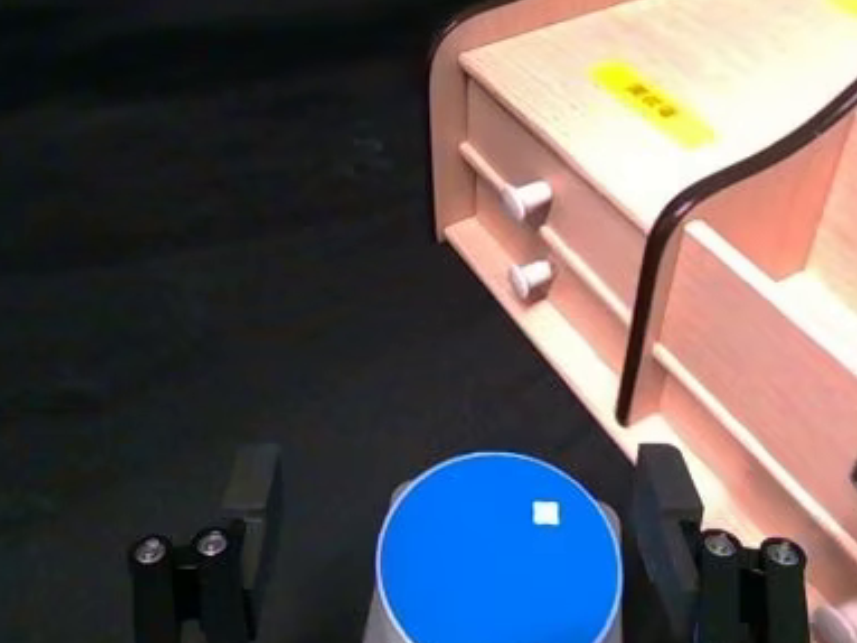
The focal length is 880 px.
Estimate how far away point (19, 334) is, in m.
0.322
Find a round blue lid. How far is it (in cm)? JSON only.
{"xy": [500, 556], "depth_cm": 19.2}
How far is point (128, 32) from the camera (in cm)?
48.8
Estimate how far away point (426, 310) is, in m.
0.324
